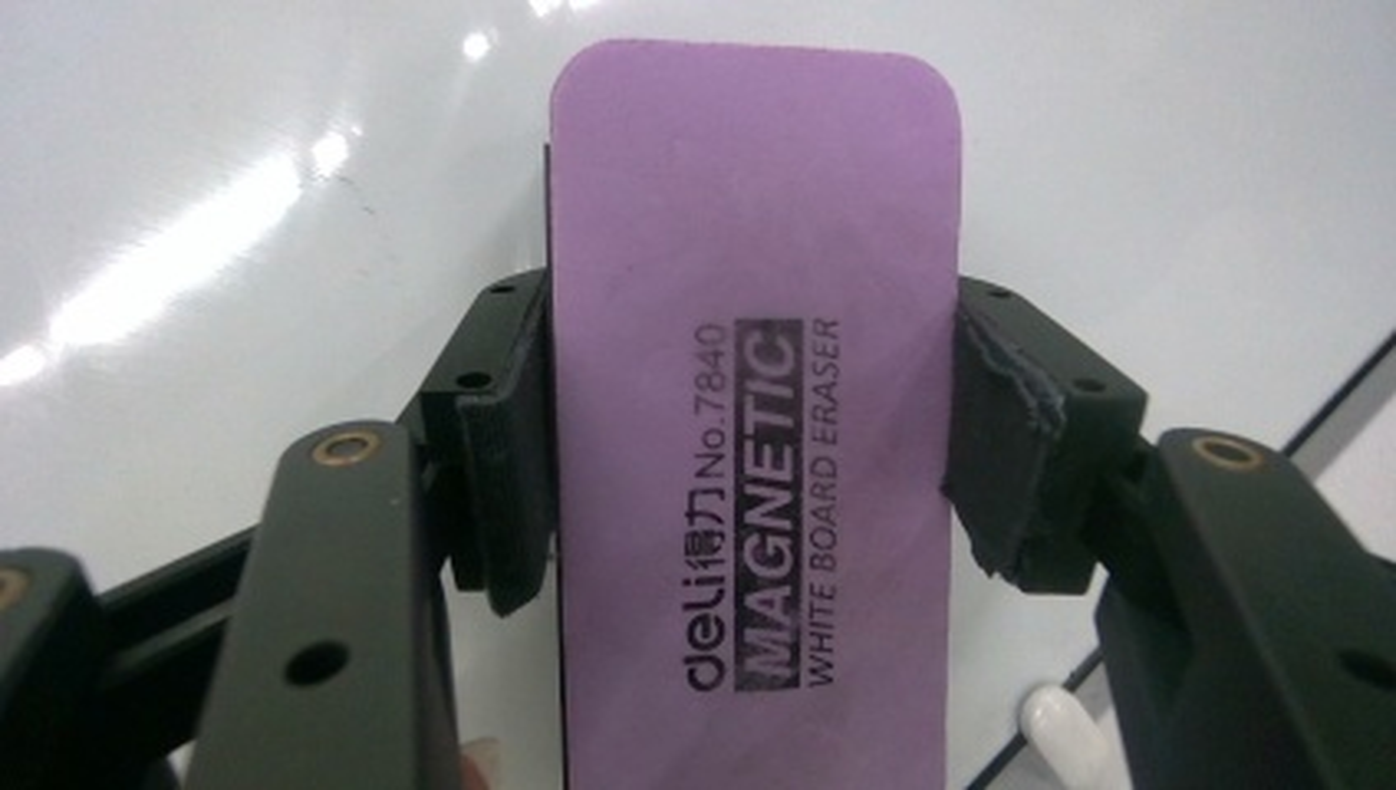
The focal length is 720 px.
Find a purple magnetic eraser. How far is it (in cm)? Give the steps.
Position in the image: (758, 162)
Opposite edges: (558, 416), (946, 416)
Span in pixels = 946 - 558 = 388 px
Real span ≈ 5.4 cm
Distance from the camera = focal length × real span / span in pixels = 720 × 5.4 / 388 = 10.0 cm
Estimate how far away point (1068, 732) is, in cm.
13.5
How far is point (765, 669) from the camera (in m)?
0.100
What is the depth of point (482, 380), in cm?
8.2
